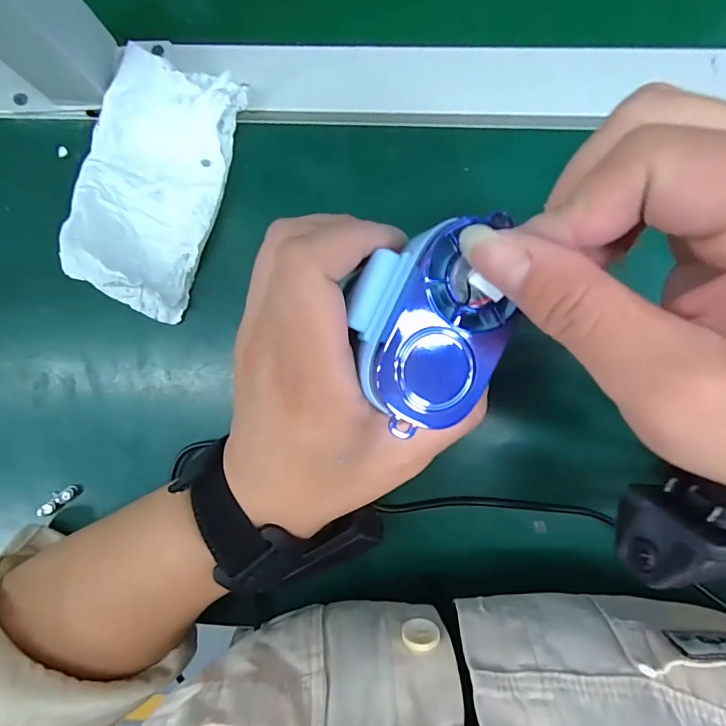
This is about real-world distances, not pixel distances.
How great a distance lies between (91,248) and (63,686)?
20.6cm

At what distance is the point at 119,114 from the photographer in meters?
0.259

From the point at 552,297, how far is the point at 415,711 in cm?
14.8

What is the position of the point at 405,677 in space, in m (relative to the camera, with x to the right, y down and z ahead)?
(0.016, 0.116, 0.167)

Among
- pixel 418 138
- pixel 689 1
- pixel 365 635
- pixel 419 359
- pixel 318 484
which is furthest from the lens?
pixel 689 1

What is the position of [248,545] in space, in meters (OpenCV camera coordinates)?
(-0.045, 0.071, 0.175)

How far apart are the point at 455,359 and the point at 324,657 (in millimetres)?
129

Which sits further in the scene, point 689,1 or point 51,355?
point 689,1

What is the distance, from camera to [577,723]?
5.80 inches

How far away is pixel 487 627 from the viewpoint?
18.1 cm

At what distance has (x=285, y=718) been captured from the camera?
15.2 cm

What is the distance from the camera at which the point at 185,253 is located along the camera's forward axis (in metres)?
0.260

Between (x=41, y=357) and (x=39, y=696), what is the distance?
180 millimetres

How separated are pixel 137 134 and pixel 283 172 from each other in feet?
0.287

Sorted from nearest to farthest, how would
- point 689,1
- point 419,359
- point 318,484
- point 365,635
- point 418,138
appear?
point 419,359, point 318,484, point 365,635, point 418,138, point 689,1

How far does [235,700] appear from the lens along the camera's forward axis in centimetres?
15.4

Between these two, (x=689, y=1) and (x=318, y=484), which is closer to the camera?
(x=318, y=484)

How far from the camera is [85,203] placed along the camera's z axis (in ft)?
0.835

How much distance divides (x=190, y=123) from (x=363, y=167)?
103mm

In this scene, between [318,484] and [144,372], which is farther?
[144,372]

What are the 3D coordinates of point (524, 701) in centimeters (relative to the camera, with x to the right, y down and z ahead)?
(5.5, 11.5, 15.3)

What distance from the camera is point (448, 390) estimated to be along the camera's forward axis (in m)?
0.137

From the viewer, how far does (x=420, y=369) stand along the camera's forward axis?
0.135 meters
